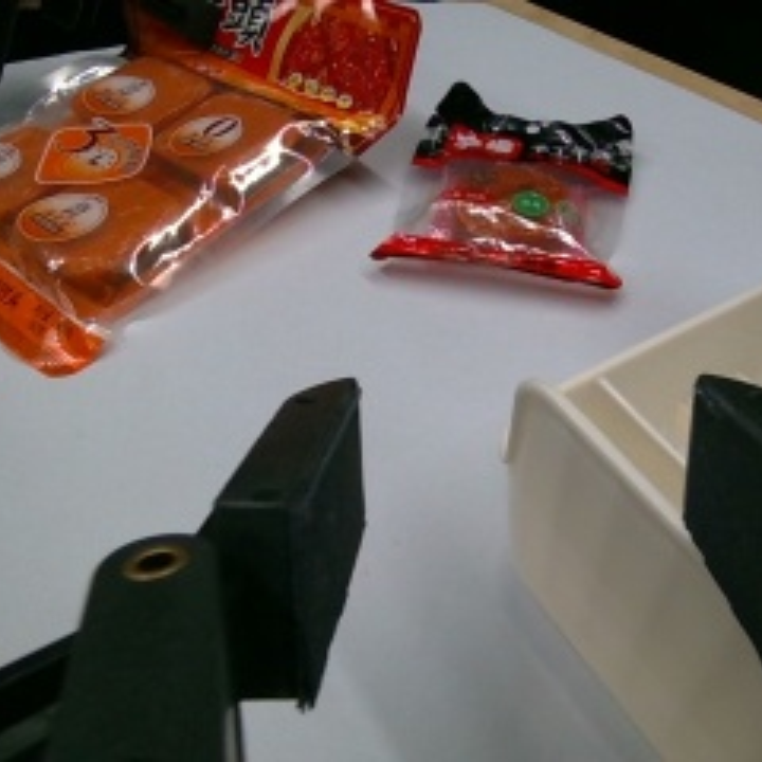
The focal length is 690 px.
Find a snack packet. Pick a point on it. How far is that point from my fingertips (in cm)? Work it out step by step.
Where the fingertips would meet: at (523, 421), depth ≈ 11.2 cm
Snack packet: at (519, 182), depth ≈ 33.5 cm
Ahead = object depth − fingertip depth = 33.5 − 11.2 = 22.3 cm
Right of the fingertips ≈ 1.6 cm
Down from the fingertips ≈ -10.3 cm
Distance = √(ahead² + right² + down²) = √(22.3² + 1.6² + (-10.3)²) = 24.6 cm
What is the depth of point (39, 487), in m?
0.227
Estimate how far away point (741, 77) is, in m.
1.552
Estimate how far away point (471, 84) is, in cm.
47.2
